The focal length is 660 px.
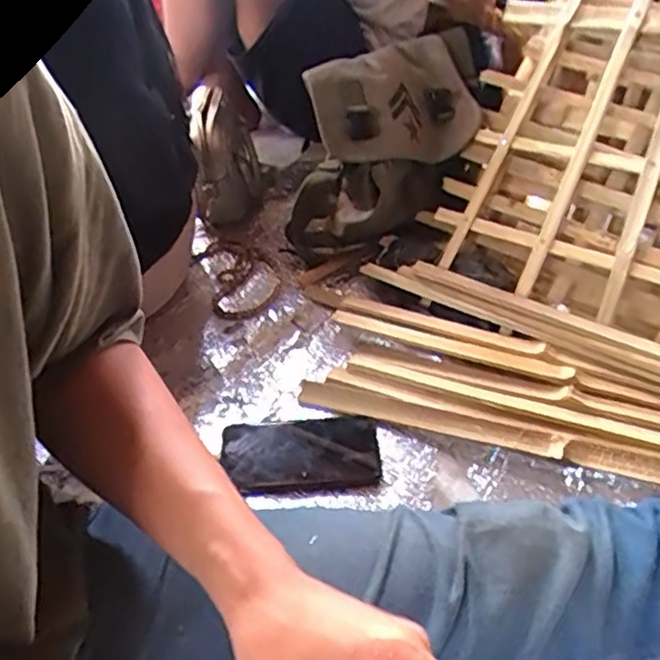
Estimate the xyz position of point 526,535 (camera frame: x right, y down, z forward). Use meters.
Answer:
(0.137, 0.142, 0.458)

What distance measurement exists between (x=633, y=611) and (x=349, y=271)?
0.541 metres

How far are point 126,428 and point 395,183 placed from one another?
592 millimetres

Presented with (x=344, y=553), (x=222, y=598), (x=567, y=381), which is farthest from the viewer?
(x=567, y=381)

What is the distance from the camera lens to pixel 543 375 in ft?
2.399

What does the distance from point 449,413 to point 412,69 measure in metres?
0.494

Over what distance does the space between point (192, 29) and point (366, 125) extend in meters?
0.401

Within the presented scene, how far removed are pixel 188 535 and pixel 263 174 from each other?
78.4 cm

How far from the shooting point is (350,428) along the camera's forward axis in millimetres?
693

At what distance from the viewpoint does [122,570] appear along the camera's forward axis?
42.7 centimetres

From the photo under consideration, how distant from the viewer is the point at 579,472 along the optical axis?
25.71 inches

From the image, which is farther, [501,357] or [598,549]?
[501,357]

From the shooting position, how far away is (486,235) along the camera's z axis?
84.9 cm

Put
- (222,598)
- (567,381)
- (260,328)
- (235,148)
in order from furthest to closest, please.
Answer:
(235,148)
(260,328)
(567,381)
(222,598)

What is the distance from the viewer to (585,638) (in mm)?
452

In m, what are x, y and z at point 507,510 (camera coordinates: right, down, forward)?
(0.129, 0.131, 0.479)

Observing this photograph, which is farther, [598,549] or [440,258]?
[440,258]

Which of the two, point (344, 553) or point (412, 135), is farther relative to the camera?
point (412, 135)

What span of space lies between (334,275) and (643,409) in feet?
1.337

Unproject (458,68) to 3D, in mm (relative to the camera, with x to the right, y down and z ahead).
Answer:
(182, -371, 934)

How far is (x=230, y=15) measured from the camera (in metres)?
1.004

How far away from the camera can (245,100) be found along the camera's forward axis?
1177 mm

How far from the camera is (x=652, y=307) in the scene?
0.781 metres
